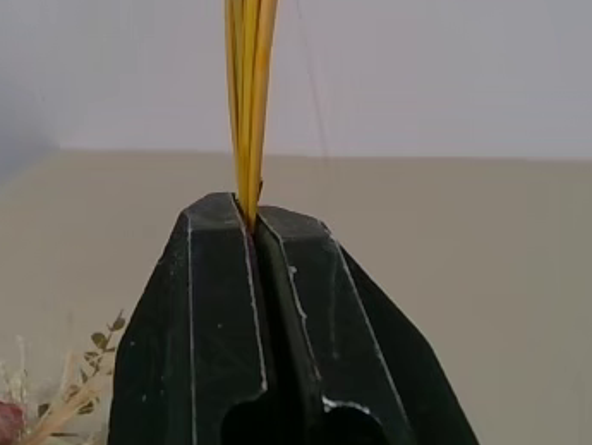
(1) Check whether the distance from the camera to the surface at (52, 117) is below 200 centimetres. Yes or no?
Solution: Yes
(2) Check whether the distance from the camera to the surface at (414, 394) is below 16 centimetres. Yes or no?
Solution: Yes
(3) Check whether the distance from the camera to the surface at (422, 67) is below 31 centimetres. Yes or no?
Solution: No
